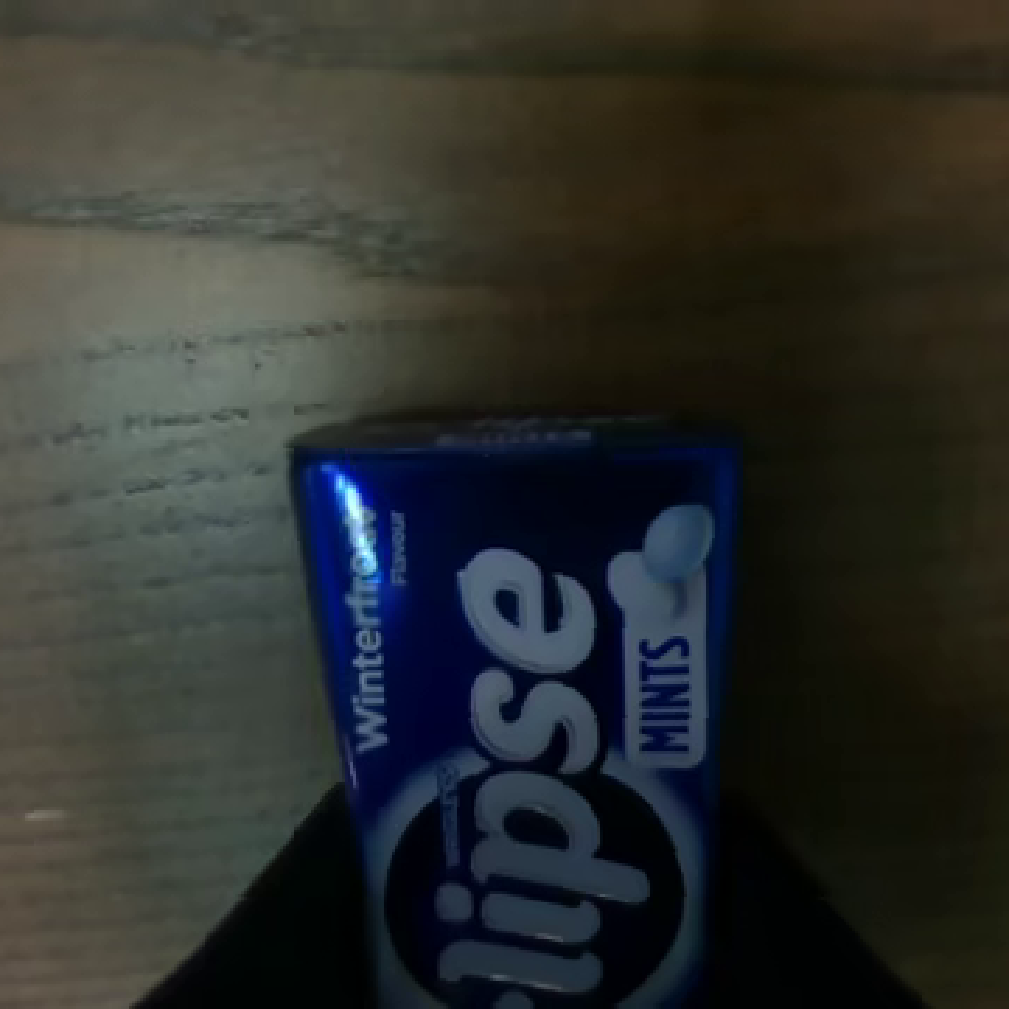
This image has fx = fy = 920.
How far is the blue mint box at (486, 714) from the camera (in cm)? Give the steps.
True size ~ 3.1 cm
Edges: (334, 718), (718, 710)
Size in pixels = sqrt((718 - 334)**2 + (718 - 710)**2) = 384 px
Depth = focal length * true size / size in pixels = 920 * 3.1 / 384 = 7.4 cm
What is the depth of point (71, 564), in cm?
9.7
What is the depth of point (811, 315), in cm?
9.4
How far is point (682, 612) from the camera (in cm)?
7.4
